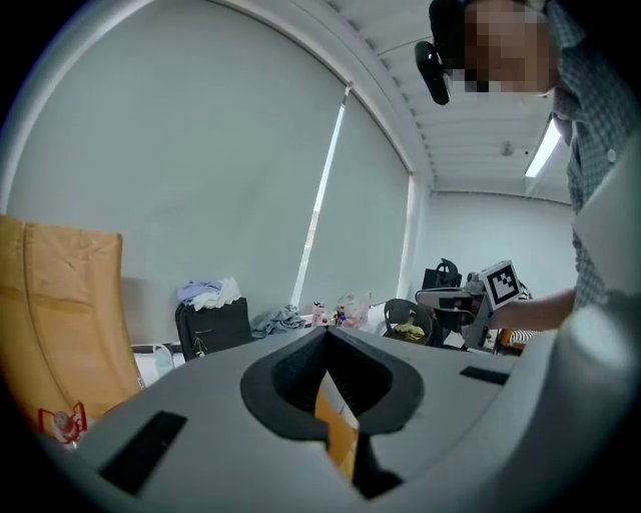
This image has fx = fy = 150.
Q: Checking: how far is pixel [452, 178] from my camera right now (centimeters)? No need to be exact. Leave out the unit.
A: 222
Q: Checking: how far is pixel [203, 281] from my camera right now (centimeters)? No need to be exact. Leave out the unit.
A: 59
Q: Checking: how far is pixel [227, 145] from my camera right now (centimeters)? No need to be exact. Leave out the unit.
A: 54
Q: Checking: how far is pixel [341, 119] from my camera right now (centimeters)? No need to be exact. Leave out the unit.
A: 97
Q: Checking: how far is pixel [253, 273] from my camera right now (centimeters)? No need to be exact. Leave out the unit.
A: 77
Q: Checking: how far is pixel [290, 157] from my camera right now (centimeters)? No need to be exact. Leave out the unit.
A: 79
